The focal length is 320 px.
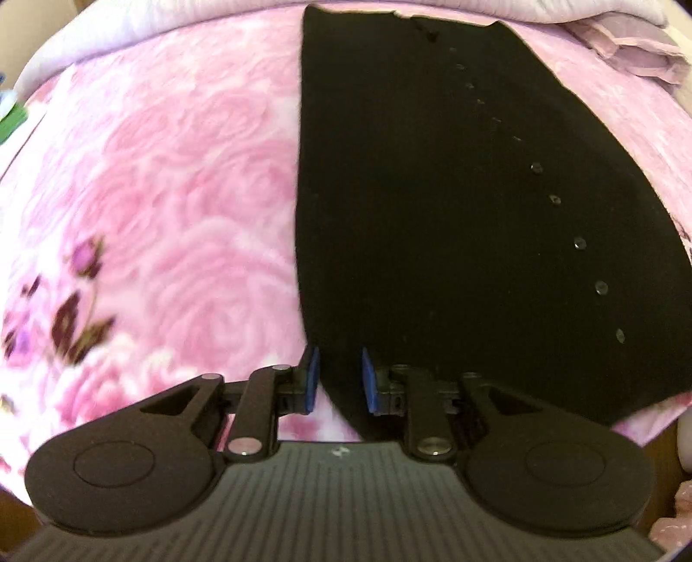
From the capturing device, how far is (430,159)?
0.233m

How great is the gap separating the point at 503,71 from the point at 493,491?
47.9 centimetres

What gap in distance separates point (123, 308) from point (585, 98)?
2.235 ft

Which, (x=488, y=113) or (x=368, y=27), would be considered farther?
(x=368, y=27)

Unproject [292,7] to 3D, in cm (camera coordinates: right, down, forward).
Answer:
(-9.6, -56.3, 48.4)

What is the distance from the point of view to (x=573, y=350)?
5.97 inches

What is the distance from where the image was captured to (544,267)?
17.9 centimetres

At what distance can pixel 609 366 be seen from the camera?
5.57 inches

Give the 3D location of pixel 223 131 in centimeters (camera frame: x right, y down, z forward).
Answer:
(-11.3, -14.4, 27.6)

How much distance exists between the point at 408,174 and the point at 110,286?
0.233m

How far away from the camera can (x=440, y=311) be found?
0.563ft

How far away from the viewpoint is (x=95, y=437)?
5.1cm

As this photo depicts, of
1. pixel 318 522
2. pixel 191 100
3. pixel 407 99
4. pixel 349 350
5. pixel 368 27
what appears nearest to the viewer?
pixel 318 522

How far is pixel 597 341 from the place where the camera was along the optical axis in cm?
15.1

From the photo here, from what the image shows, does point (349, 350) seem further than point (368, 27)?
No

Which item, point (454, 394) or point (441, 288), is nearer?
point (454, 394)

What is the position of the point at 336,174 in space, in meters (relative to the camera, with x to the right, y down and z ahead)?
(-0.002, -0.076, 0.228)

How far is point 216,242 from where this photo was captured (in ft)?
0.681

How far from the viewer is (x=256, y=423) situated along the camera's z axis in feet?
0.231

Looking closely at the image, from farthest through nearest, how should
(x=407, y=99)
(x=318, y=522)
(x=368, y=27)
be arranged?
(x=368, y=27)
(x=407, y=99)
(x=318, y=522)

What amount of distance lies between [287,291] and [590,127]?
0.416 metres

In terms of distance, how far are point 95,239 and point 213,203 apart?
0.113 metres

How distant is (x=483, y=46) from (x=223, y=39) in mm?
437
